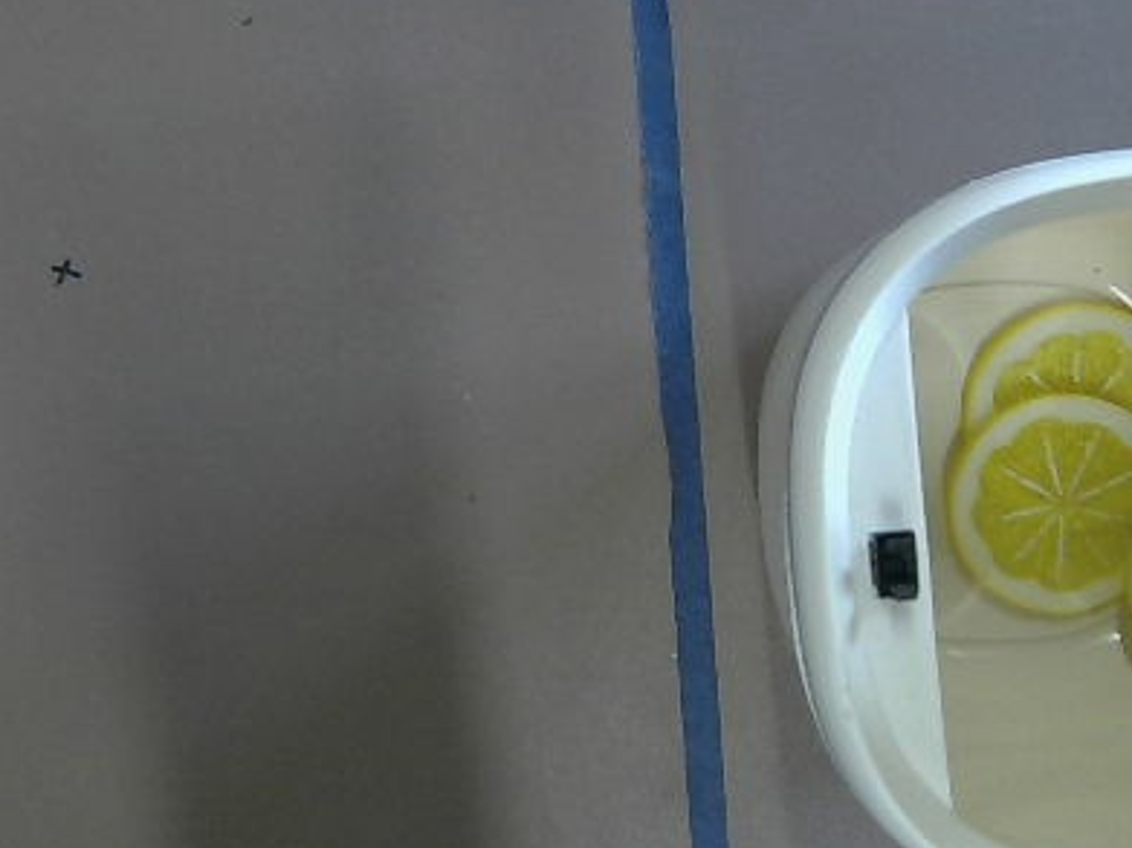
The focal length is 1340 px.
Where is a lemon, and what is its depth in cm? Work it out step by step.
Pixel: (1055, 478)
Edges: (1008, 603), (1086, 398)
Apparent span = √((1086 − 1008)² + (603 − 398)²) = 219 px
True span ≈ 5.8 cm
Depth = focal length × true span ÷ apparent span = 1340 × 5.8 ÷ 219 = 35.5 cm
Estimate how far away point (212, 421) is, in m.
0.371
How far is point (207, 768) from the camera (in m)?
0.374
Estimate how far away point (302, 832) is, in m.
0.374
